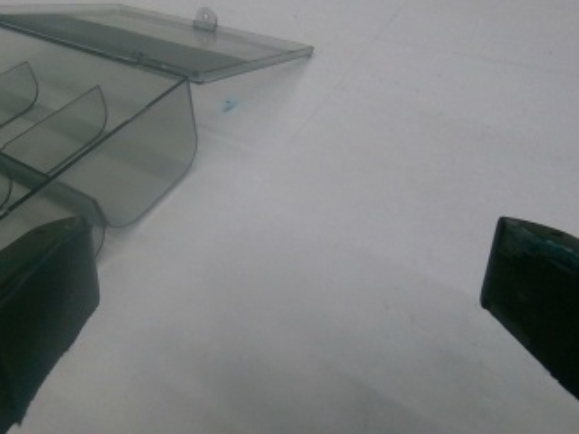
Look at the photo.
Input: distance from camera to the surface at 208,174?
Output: About 18.4 cm.
